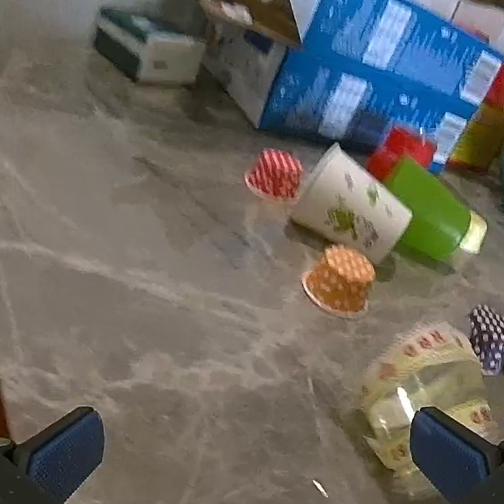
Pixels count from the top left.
Prompt: Hey, how wide's the white paper cup seen at 345,204 (cm)?
Response: 5.9

Prompt: real length of the white paper cup seen at 345,204 (cm)?
Response: 8.4

Prompt: Please tell me the depth of the green cup seen at 444,226 as seen from the camera. (in cm)
Response: 42.5

